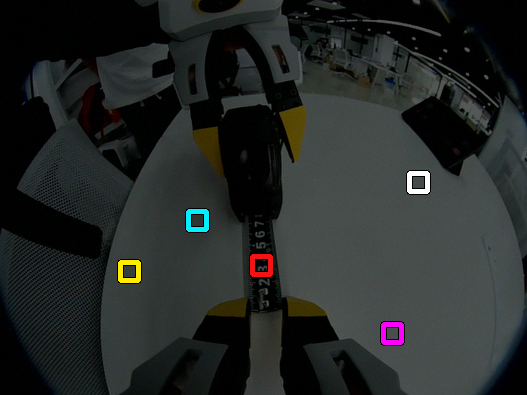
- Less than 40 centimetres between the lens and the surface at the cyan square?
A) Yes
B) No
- A
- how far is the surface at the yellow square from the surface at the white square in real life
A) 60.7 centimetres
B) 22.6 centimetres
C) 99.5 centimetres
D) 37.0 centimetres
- D
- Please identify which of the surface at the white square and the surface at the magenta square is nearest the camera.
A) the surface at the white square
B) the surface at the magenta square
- B
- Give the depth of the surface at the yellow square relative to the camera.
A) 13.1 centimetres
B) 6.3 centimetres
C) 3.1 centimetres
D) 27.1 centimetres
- A
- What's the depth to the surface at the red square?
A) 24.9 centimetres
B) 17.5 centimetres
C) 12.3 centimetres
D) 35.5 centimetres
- C
